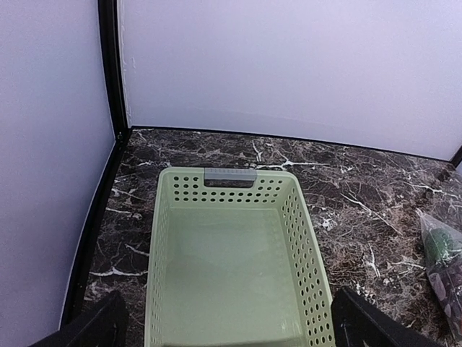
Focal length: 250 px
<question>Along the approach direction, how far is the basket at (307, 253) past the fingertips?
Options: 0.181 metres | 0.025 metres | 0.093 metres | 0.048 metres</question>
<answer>0.181 metres</answer>
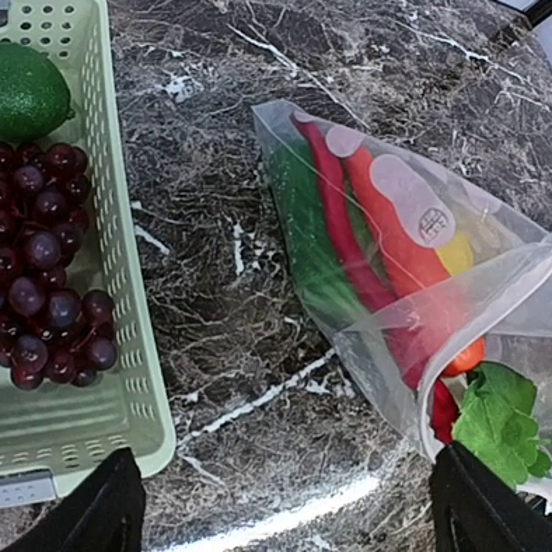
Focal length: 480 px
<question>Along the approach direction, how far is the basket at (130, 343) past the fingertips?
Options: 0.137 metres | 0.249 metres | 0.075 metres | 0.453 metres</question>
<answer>0.137 metres</answer>
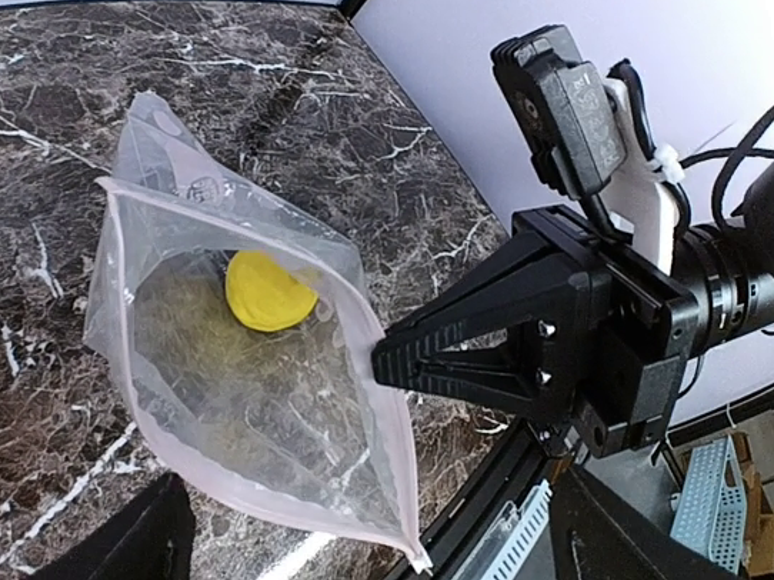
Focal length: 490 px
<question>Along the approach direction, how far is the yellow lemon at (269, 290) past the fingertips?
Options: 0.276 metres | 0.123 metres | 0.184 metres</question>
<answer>0.276 metres</answer>
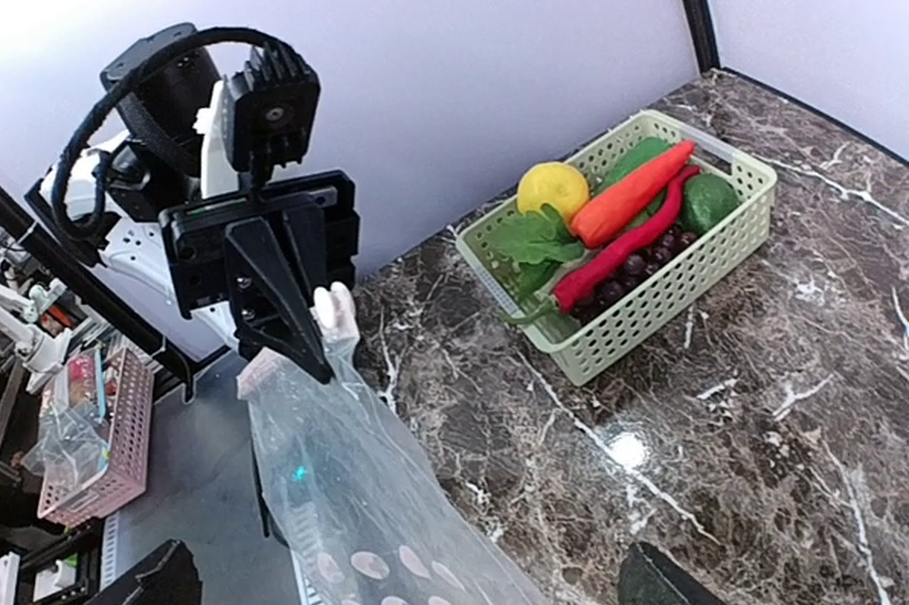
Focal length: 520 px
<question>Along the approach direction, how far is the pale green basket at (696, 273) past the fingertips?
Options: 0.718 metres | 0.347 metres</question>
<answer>0.347 metres</answer>
